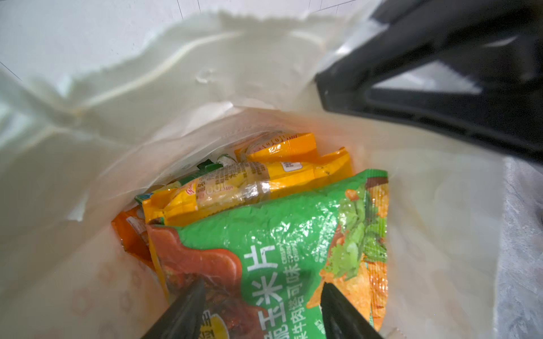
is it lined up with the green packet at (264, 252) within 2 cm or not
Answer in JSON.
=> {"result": true}
